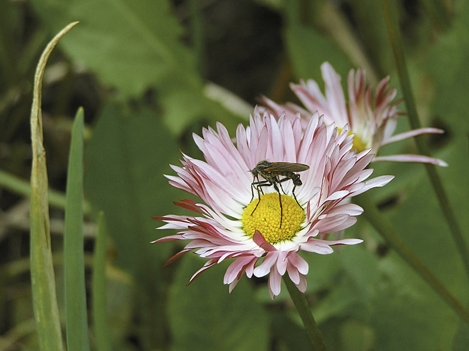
Measure the daisy flower at (264,216) to the fly at (274,179), straight line.
=> 0.6 centimeters
Taking depth into account, what's the distance between pixel (40,219) and pixel (73,207)?
=> 0.6 centimeters
How far does the camera sit from pixel (38,252)?
=> 12.6 centimeters
Pixel (73,207) is how far from the camera?
=> 12.4 centimeters
Distance of the daisy flower at (264,216) from the lens?
=> 13.3 centimeters
What distance is the fly at (274,179) from the camera at?
=> 13.2 centimeters
What distance is pixel (43,253) from the camera at?
=> 12.7 centimeters
How far is pixel (40,219) from me, looking through this camera?
=> 12.6 centimeters
